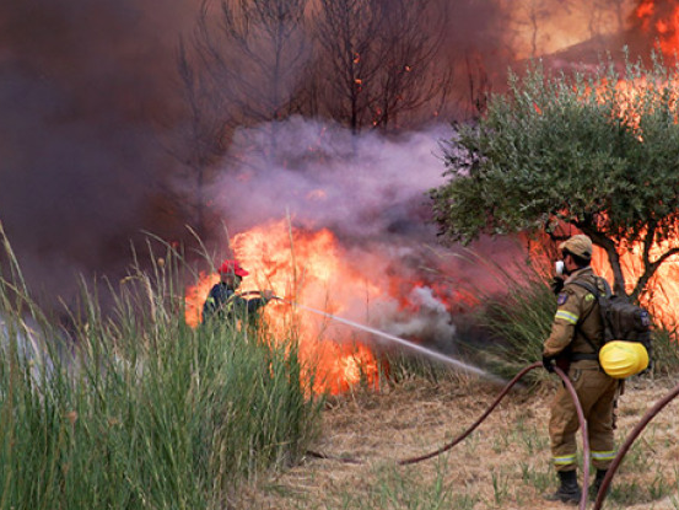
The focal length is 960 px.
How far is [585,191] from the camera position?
11.3 m

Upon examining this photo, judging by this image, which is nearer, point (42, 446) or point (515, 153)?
point (42, 446)

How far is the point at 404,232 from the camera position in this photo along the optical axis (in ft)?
56.4

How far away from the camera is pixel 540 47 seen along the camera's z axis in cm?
2183

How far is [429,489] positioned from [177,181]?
1655 centimetres

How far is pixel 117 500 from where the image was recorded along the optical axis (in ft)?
14.7

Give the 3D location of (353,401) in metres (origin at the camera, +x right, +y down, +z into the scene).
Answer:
(0.17, 1.83, 12.03)

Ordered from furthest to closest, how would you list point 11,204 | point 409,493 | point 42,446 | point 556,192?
point 11,204 → point 556,192 → point 409,493 → point 42,446

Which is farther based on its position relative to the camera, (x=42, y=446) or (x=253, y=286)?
(x=253, y=286)

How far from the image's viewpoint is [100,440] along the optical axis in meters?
4.60

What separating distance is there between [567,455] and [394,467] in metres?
1.49

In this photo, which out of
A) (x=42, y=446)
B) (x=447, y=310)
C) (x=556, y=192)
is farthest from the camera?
(x=447, y=310)

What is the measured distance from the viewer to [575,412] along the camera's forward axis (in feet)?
22.3

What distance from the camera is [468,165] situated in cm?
1290

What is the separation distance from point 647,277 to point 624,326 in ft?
17.8

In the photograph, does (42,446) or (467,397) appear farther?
(467,397)

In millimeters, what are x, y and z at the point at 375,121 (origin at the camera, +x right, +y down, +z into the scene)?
(754, -2825, 20306)

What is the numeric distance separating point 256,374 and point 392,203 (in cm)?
1082

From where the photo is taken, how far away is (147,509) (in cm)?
487

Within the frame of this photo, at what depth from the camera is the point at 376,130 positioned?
19897mm

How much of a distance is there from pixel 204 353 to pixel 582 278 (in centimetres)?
278

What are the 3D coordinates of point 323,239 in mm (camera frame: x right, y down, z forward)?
(-290, -291, 17540)

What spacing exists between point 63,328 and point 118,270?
19997mm
